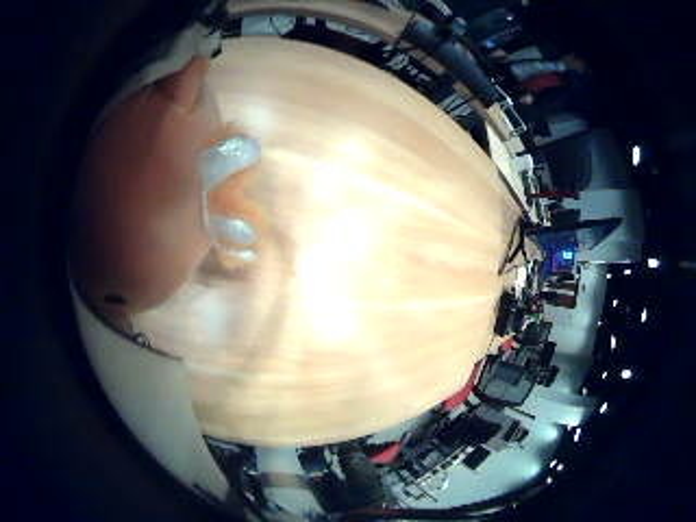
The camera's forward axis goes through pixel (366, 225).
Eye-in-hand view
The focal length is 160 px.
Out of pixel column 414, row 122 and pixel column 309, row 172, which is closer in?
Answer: Pixel column 309, row 172 sits closer.
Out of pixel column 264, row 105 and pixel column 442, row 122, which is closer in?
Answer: Pixel column 264, row 105 sits closer.
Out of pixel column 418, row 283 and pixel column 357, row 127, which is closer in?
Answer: Pixel column 357, row 127 sits closer.
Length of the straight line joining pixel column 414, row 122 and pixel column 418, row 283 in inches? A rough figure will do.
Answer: I get 11 in.
